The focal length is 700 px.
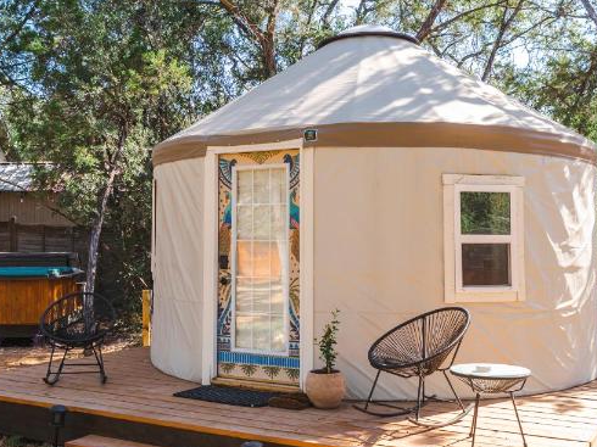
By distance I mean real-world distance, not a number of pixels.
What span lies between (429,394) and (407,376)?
78 centimetres

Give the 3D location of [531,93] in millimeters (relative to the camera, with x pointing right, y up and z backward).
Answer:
(3753, 2100, -11451)

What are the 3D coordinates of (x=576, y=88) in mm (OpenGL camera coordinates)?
(4290, 2087, -10993)

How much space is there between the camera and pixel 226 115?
5857 mm

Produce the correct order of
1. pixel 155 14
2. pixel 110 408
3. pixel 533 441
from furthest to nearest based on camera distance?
pixel 155 14 > pixel 110 408 > pixel 533 441

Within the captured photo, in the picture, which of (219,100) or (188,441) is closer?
(188,441)

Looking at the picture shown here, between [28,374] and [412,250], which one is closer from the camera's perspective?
[412,250]

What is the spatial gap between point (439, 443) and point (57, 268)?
6907 millimetres

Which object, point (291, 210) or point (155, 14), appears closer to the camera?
point (291, 210)

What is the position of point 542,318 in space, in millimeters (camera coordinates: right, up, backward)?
(1822, -709, -5339)

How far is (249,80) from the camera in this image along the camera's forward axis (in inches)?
475

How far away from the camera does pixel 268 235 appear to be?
534 cm

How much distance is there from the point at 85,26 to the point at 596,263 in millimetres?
6589

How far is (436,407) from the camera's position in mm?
4800

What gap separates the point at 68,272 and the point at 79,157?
1725 mm

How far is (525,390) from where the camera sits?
207 inches

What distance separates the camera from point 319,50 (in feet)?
21.9

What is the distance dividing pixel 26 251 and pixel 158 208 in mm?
5977

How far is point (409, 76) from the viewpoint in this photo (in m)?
5.81

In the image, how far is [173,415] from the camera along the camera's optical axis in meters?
4.45

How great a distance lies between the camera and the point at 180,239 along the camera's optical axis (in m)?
5.84

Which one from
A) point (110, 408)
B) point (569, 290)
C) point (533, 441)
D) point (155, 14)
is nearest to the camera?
point (533, 441)

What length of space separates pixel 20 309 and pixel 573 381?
687 centimetres
